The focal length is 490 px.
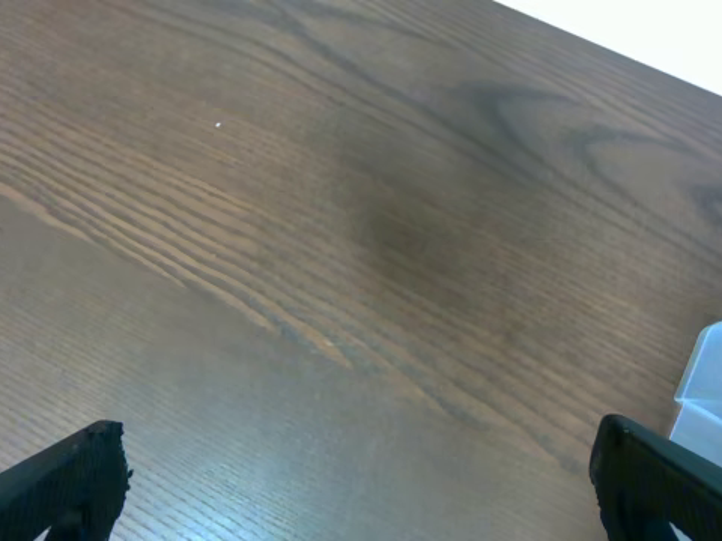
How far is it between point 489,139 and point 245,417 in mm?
292

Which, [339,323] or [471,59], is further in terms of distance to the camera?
[471,59]

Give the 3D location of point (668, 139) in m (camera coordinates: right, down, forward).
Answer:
(0.265, -0.113, 0.424)

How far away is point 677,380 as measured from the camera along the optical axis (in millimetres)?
371

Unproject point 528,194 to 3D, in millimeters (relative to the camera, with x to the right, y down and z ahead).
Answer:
(136, -62, 400)

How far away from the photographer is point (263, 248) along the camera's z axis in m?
0.371

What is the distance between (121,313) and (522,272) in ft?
0.996

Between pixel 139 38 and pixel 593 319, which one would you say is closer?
pixel 593 319

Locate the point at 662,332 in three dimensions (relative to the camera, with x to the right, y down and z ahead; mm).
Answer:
(233, 48, 380)

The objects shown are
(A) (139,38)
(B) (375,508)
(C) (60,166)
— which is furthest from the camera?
(A) (139,38)

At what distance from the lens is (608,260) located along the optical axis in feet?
1.284

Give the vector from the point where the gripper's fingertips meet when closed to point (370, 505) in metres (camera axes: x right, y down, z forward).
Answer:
(0.010, 0.127, 0.237)

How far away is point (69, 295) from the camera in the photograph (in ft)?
1.148

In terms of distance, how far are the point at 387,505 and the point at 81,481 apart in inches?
11.41

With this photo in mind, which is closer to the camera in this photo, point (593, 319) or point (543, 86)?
point (593, 319)

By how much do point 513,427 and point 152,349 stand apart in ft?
0.870

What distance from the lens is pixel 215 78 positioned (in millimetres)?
404

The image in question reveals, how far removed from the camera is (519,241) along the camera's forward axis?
1.277ft

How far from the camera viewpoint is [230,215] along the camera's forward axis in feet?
1.231

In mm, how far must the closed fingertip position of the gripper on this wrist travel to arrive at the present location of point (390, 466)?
266

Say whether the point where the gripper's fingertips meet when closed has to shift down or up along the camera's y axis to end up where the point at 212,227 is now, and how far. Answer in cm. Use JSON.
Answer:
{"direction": "up", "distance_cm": 6.7}

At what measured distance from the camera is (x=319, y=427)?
0.342m

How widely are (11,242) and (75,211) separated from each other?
0.168ft

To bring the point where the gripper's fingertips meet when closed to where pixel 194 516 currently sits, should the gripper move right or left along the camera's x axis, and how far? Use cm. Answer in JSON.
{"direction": "left", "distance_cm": 10.8}

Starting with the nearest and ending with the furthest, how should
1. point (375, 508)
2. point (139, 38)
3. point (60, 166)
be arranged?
point (375, 508) < point (60, 166) < point (139, 38)

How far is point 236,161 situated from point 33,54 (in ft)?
0.647

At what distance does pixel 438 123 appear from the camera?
41.0 centimetres
